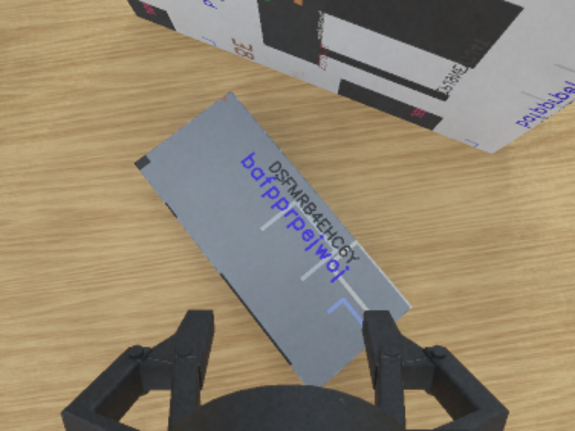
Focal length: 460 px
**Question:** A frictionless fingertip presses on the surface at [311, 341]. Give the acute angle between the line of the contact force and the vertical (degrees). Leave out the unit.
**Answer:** 0

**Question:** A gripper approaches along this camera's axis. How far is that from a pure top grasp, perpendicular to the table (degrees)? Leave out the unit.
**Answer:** 8

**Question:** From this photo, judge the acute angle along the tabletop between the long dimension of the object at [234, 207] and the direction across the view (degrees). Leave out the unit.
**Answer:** 51

